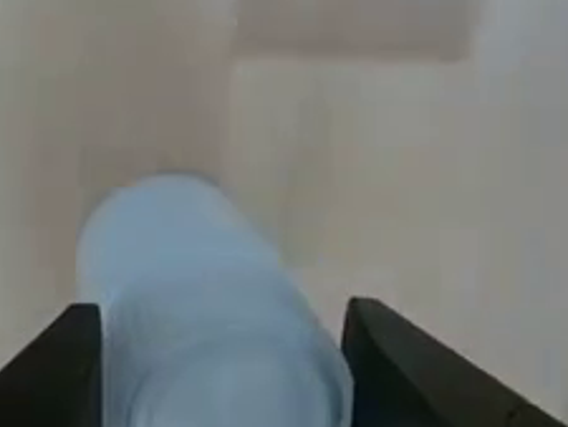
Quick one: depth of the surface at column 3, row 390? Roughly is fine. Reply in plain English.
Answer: The surface at column 3, row 390 lies at roughly 0.08 m from the camera.
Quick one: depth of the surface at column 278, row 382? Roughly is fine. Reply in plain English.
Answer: The surface at column 278, row 382 lies at roughly 0.09 m from the camera.
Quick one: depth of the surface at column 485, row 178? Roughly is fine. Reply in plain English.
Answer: The surface at column 485, row 178 lies at roughly 0.18 m from the camera.
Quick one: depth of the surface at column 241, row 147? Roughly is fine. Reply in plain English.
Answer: The surface at column 241, row 147 lies at roughly 0.16 m from the camera.
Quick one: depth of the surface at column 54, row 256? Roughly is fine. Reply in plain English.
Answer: The surface at column 54, row 256 lies at roughly 0.16 m from the camera.
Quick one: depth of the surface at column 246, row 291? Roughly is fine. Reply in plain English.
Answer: The surface at column 246, row 291 lies at roughly 0.10 m from the camera.
